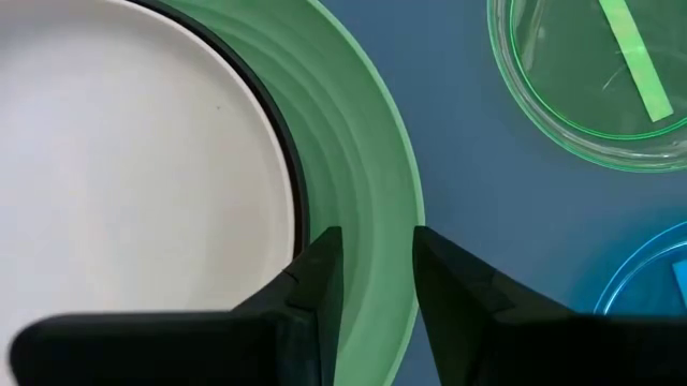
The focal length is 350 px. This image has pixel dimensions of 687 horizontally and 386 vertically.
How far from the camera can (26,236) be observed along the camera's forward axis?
0.15m

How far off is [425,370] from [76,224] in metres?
0.18

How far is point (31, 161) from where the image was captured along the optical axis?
0.15m

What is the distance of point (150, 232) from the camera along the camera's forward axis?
0.16 m

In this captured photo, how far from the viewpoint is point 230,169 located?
15.4 cm

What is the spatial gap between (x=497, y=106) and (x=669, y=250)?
114 mm

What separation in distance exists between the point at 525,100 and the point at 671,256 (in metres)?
0.11

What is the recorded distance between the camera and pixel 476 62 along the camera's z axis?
0.17 meters

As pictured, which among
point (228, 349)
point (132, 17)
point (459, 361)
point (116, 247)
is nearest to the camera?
point (228, 349)

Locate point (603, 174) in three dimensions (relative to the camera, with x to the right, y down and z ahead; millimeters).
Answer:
(133, -10, 175)

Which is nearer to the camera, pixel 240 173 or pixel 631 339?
pixel 631 339

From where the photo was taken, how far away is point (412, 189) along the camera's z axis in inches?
5.75

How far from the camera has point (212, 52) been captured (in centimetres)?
13.6

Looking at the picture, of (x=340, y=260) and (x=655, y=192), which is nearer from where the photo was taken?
(x=340, y=260)

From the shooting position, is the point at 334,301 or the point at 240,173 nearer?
the point at 334,301

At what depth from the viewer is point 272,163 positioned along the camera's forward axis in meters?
0.15

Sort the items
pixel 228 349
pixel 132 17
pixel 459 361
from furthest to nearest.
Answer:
pixel 132 17 > pixel 459 361 > pixel 228 349

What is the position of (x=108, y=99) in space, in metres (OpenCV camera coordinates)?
(-0.102, -0.041, 0.151)

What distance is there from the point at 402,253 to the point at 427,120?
69mm

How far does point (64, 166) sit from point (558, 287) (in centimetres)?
24.1

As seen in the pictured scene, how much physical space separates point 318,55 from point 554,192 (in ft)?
0.44

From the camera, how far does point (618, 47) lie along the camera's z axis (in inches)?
6.90

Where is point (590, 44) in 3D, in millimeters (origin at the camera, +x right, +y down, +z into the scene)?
(127, -76, 175)
